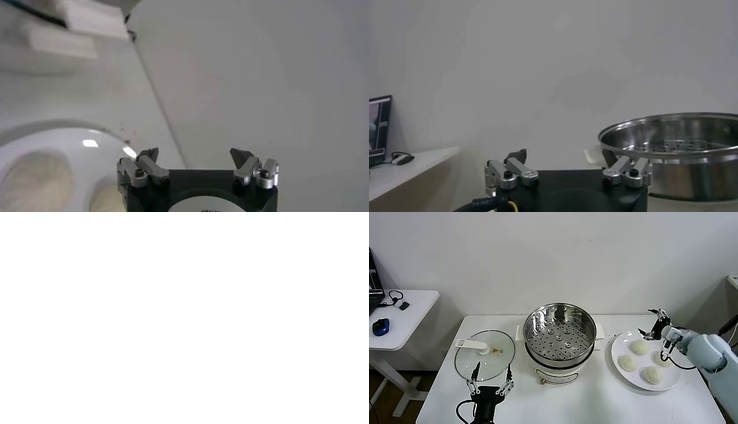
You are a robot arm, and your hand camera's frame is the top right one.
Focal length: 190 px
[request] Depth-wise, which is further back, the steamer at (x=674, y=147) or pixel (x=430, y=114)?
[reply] Pixel (x=430, y=114)
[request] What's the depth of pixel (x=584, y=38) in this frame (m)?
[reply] 0.628 m
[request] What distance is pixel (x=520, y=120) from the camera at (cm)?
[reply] 66.5 cm
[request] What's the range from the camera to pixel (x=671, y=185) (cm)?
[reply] 27.1 cm
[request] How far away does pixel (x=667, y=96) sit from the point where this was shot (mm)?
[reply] 638 mm
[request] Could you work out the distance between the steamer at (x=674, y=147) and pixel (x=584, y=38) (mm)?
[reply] 417 mm
